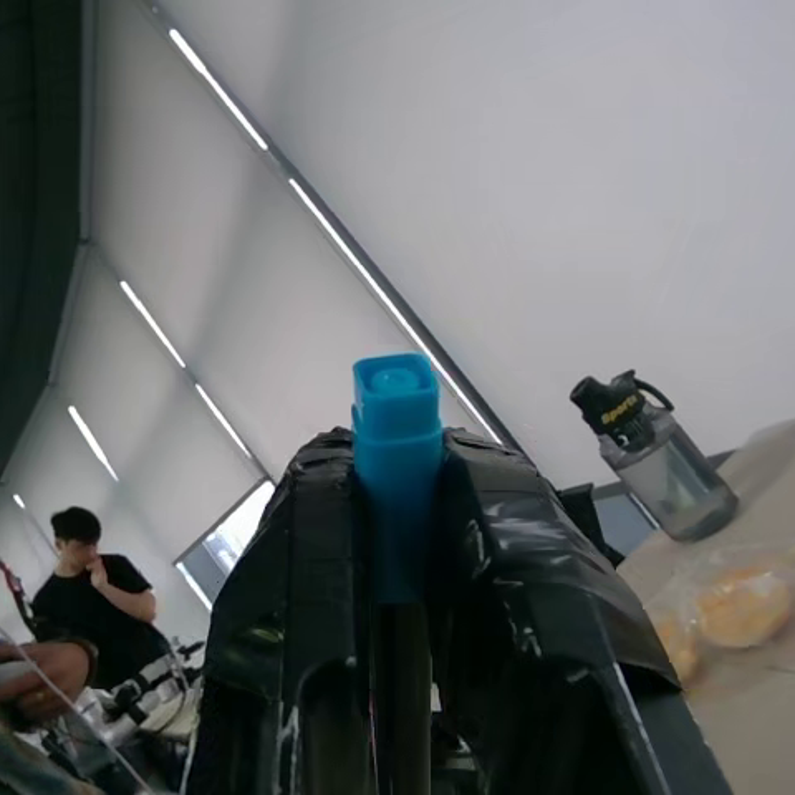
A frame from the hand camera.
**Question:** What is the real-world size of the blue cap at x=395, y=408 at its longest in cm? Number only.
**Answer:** 3.2

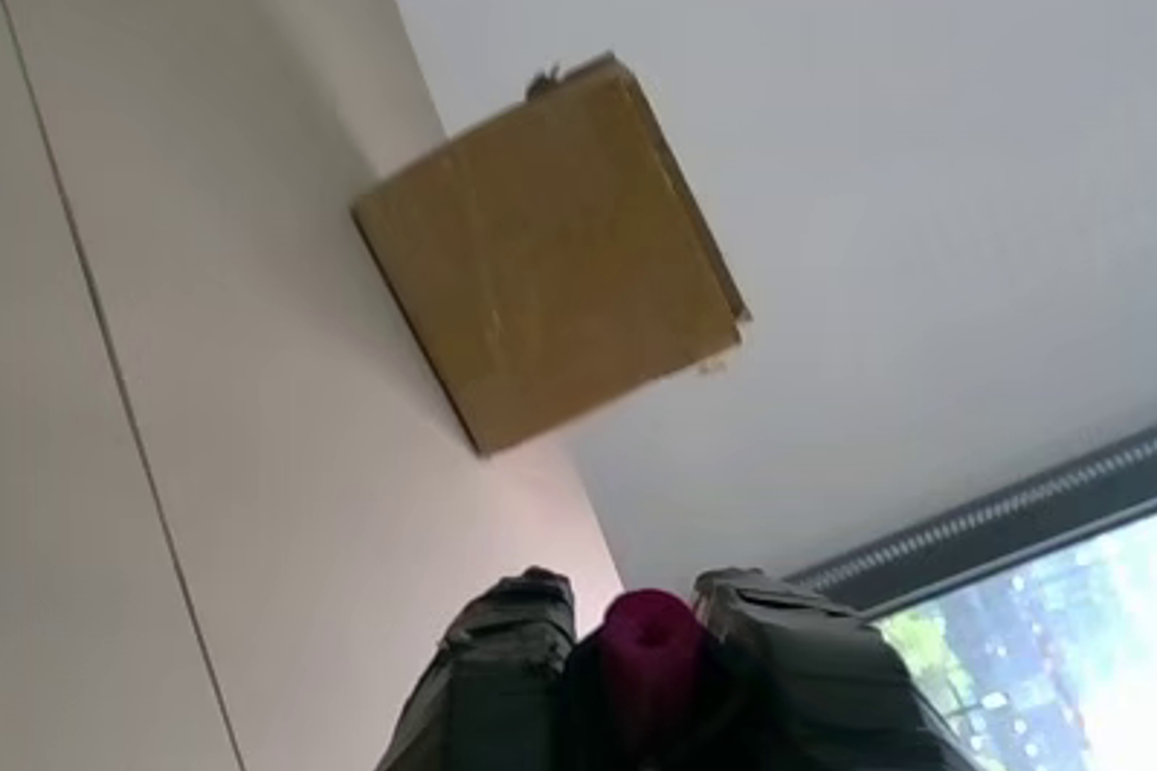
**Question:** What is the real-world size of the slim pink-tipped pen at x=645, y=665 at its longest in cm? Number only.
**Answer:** 1.1

